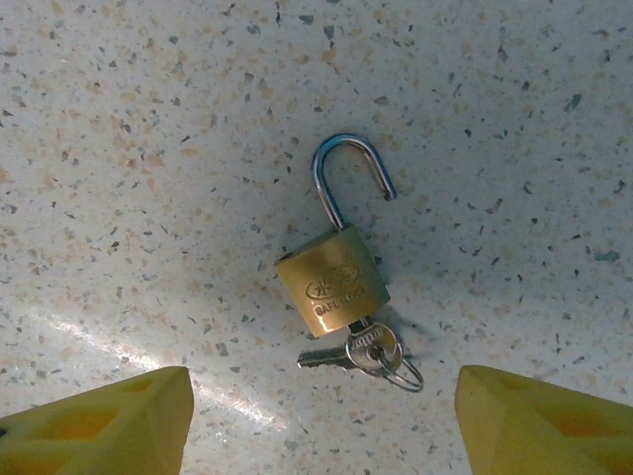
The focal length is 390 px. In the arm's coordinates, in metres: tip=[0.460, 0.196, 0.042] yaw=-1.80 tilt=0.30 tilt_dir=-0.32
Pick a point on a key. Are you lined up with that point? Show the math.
Key: pixel (375, 346)
Spot straight below the gripper: (320, 339)
Gap right in the picture ≈ 0.016 m
Gap up in the picture ≈ -0.001 m
Picture right, in the arm's axes = (cos(yaw), sin(yaw)) = (cos(-1.80), sin(-1.80)) = (-0.227, -0.974)
Picture up, in the arm's axes = (-sin(yaw), cos(yaw)) = (0.974, -0.227)
Move = gap right * picture right + gap up * picture up = 0.016 * (-0.227, -0.974) + (-0.001) * (0.974, -0.227) = (-0.005, -0.015) m
New position = tip + move = (0.460, 0.196) + (-0.005, -0.015) = (0.455, 0.181) m
Distance to move = sqrt((-0.005)^2 + (-0.015)^2) = 0.016 m
Lined up (within 0.02 m)? 0.016 < 0.02, so yes
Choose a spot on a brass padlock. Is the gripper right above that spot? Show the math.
Brass padlock: pixel (331, 282)
Spot straight below the gripper: (320, 339)
Gap right in the picture ≈ 0.002 m
Gap up in the picture ≈ 0.021 m
Picture right, in the arm's axes = (cos(yaw), sin(yaw)) = (cos(-1.80), sin(-1.80)) = (-0.227, -0.974)
Picture up, in the arm's axes = (-sin(yaw), cos(yaw)) = (0.974, -0.227)
Move = gap right * picture right + gap up * picture up = 0.002 * (-0.227, -0.974) + 0.021 * (0.974, -0.227) = (0.020, -0.007) m
New position = tip + move = (0.460, 0.196) + (0.020, -0.007) = (0.480, 0.189) m
Distance to move = sqrt(0.020^2 + (-0.007)^2) = 0.021 m
Lined up (within 0.02 m)? 0.021 >= 0.02, so no
